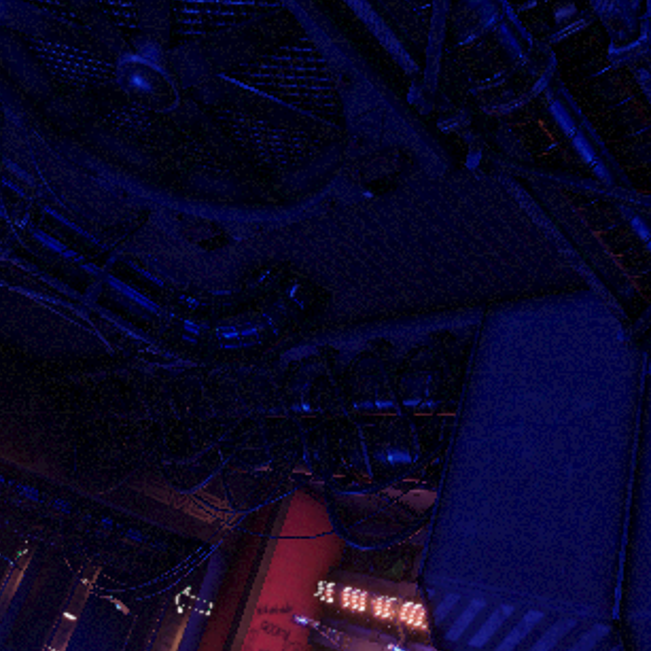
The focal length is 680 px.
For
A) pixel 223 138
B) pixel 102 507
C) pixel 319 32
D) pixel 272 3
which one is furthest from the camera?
pixel 102 507

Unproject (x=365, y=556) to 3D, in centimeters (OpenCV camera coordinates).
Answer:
(185, 1025, 3049)

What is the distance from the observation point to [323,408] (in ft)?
49.8

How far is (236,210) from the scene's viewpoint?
9397mm

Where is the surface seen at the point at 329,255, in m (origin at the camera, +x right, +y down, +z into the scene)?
(0.09, -1.23, 11.70)

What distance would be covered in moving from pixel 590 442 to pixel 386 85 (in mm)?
5414

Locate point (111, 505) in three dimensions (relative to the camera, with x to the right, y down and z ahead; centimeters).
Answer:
(-860, 724, 2795)

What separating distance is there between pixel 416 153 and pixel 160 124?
3456 mm

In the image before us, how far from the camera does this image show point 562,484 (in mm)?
8834

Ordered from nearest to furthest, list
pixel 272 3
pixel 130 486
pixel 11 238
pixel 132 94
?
pixel 272 3 < pixel 132 94 < pixel 11 238 < pixel 130 486

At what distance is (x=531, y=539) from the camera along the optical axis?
8759 mm

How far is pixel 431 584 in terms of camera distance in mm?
9535

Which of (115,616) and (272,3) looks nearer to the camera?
(272,3)

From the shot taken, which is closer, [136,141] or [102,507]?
[136,141]

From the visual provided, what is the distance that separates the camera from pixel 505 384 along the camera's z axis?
33.9ft

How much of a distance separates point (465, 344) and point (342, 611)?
20.5 m

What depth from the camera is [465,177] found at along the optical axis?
880 centimetres

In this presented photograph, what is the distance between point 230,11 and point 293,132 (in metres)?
1.72

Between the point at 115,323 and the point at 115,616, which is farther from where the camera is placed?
the point at 115,616

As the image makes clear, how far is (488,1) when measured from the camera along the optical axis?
3.04 metres

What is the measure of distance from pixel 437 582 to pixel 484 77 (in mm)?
7817

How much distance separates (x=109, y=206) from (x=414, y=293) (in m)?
5.87

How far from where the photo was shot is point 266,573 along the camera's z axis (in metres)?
28.0
